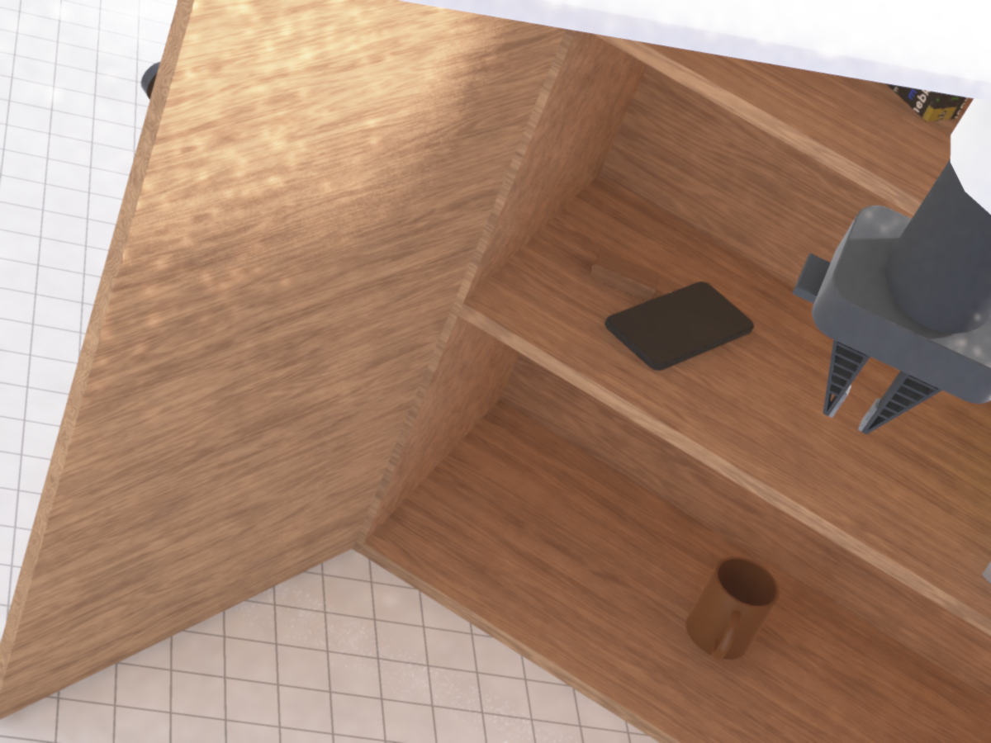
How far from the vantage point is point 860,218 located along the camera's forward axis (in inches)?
31.47

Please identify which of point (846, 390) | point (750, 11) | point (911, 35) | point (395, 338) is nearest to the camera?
point (750, 11)

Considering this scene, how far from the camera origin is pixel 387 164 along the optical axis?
161.2 centimetres

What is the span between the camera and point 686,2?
1.504 feet

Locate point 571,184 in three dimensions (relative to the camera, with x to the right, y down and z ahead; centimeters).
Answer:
(7.1, -17.6, 198.5)

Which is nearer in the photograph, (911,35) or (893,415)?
(911,35)

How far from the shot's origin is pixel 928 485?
6.133ft

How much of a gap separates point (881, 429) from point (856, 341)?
1138 mm

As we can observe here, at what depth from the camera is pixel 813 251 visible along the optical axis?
6.615ft

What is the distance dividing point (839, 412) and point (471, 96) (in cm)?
49.5

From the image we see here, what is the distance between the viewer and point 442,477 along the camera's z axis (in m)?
2.138

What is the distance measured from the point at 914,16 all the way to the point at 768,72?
1178 mm

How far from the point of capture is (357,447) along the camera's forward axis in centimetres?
189.5

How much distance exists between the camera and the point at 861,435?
1893 millimetres

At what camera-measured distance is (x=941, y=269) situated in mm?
750

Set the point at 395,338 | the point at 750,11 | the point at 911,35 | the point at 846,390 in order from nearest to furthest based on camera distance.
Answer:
the point at 750,11 → the point at 911,35 → the point at 846,390 → the point at 395,338

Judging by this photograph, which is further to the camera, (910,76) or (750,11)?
(910,76)

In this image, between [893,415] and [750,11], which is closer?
[750,11]

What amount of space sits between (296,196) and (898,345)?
0.826 meters

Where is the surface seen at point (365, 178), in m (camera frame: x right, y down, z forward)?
(-0.099, -0.146, 1.602)

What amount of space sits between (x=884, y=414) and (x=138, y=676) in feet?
3.624

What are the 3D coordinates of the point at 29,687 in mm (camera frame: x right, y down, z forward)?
(-385, 261, 1743)

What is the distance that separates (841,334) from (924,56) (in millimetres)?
262
